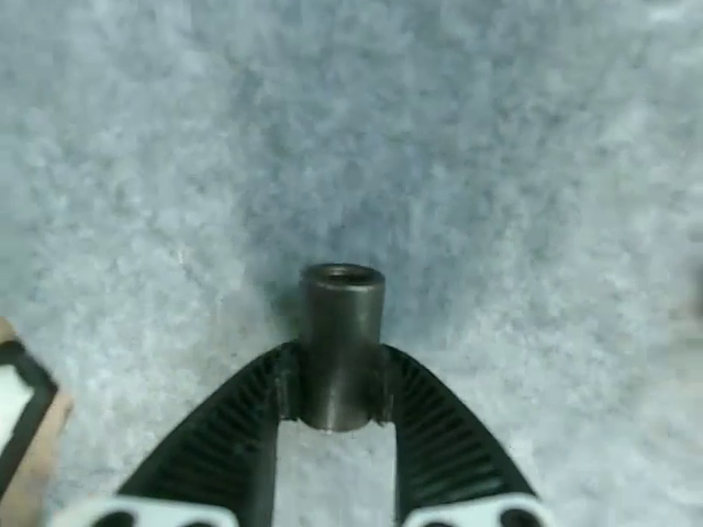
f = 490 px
[request] What depth would a depth sensor at the camera report for the spot at pixel [311, 195]? Report lengths in millimeters. A rough figure will do. Leave out the unit.
[reply] 116
[request] What depth would a depth sensor at the camera report for the dark metal cylindrical sleeve at pixel [341, 325]? Report lengths in millimeters. A rough figure will do. Leave out the unit.
[reply] 106
[request] Give the 3D distance separating the dark metal cylindrical sleeve at pixel [341, 325] and the spot at pixel [133, 390]. Report lengths in millimeters. A rough figure will do. Leave out the unit.
[reply] 66
[request] what's the real distance the spot at pixel [483, 393] to the spot at pixel [660, 379]
Report lengths in millimeters. A rough figure will do. Leave out the unit.
[reply] 47
